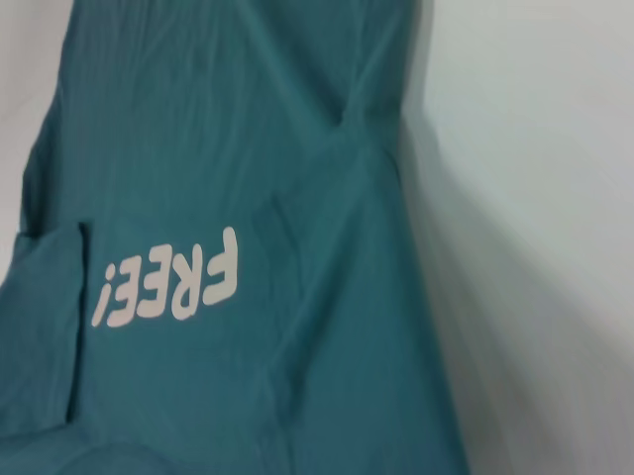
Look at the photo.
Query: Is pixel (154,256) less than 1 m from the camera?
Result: yes
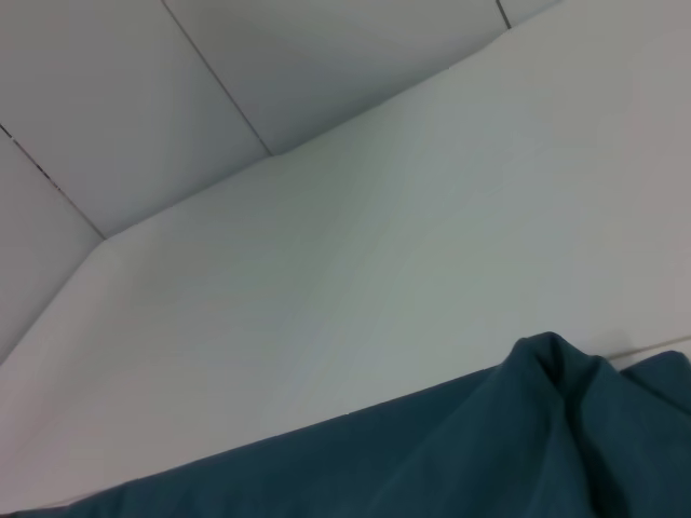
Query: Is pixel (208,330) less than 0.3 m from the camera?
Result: no
